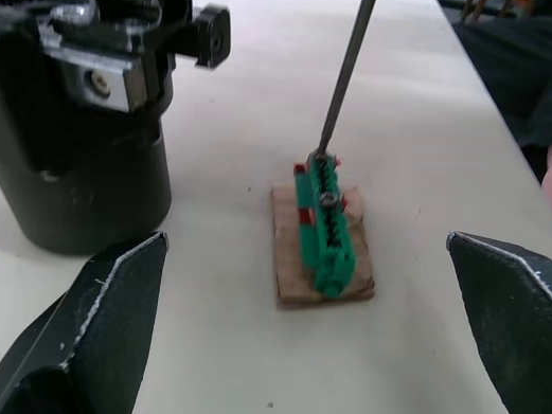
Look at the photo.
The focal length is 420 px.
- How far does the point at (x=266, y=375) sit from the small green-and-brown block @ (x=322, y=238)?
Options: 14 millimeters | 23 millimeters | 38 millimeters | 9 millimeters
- 38 millimeters
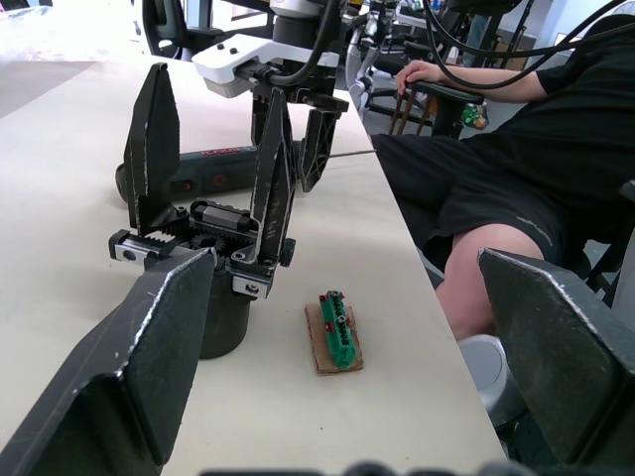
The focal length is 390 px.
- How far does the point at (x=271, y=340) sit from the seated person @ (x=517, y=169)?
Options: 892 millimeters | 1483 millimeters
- 892 millimeters
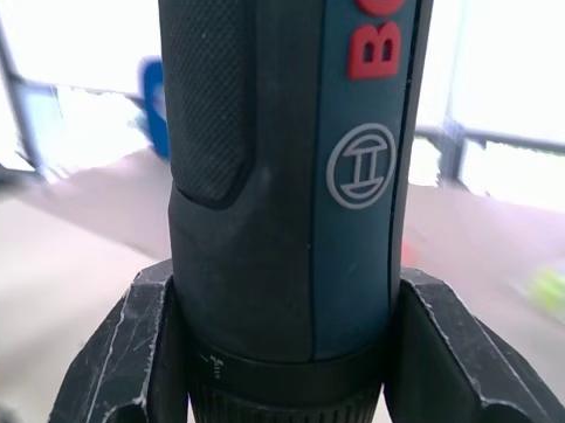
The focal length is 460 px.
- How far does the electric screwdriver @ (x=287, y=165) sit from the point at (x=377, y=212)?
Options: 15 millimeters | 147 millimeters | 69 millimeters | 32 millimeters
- 15 millimeters
